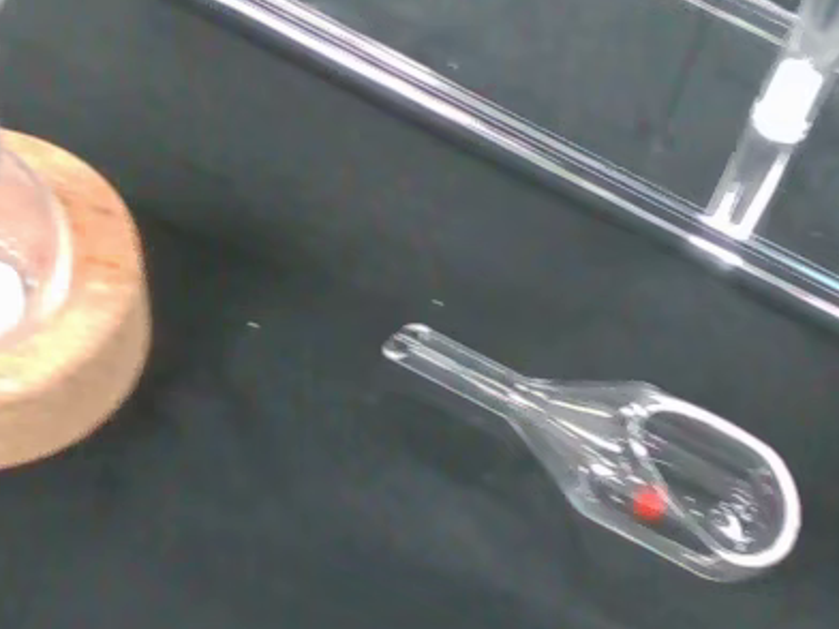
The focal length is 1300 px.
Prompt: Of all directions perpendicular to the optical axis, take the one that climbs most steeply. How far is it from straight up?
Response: 54°.

